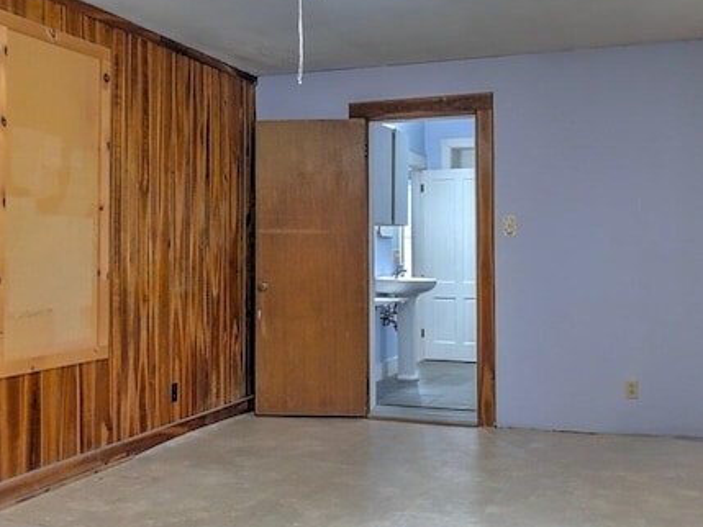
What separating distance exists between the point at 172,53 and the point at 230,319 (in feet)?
5.76

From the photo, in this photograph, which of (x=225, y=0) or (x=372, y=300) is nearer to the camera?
(x=225, y=0)

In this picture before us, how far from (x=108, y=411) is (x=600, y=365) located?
281cm

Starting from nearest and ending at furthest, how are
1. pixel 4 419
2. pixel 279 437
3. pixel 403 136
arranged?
pixel 4 419 < pixel 279 437 < pixel 403 136

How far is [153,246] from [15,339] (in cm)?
116

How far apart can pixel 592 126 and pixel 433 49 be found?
3.47ft

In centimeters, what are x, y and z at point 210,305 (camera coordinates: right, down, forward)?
(-89, 26, 514)

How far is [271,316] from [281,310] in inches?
3.1

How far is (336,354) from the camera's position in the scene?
5400mm

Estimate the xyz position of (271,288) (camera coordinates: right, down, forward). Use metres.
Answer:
(-0.54, 0.17, 5.48)

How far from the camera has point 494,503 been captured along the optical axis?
3.54 meters

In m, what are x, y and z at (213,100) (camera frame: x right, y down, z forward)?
(-0.87, -1.03, 5.14)

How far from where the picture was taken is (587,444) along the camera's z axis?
4614 mm

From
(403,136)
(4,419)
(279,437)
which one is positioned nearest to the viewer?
(4,419)

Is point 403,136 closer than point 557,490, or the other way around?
point 557,490

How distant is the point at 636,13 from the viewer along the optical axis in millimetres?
4162

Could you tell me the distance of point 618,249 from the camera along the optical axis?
4.88m

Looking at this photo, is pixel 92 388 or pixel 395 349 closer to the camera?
pixel 92 388

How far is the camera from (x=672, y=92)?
4.77m

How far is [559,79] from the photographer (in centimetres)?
499

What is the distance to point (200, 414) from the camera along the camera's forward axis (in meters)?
5.00

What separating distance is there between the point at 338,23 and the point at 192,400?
2357 millimetres

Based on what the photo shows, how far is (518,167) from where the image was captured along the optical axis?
5.07 meters
